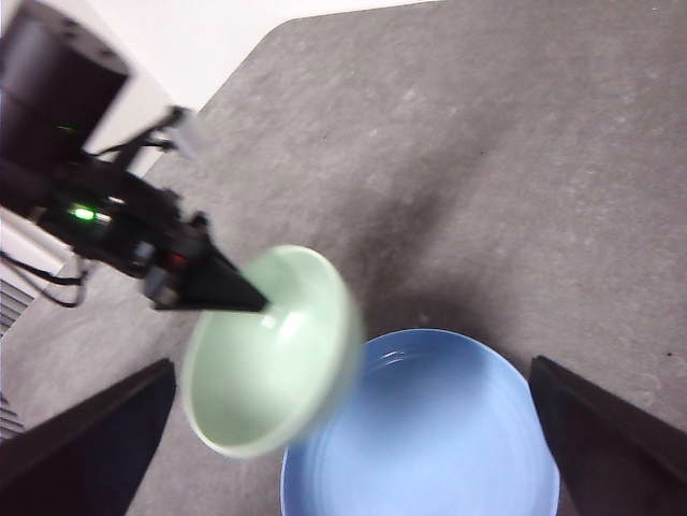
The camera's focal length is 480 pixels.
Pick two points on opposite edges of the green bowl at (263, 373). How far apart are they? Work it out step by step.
Physical size ≈ 13.1 cm
Edge pixels: (195, 431), (343, 283)
Size in pixels = √((343 − 195)² + (431 − 283)²) = 209 px
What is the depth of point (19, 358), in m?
0.676
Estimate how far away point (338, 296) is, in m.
0.307
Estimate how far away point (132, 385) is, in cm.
10.5
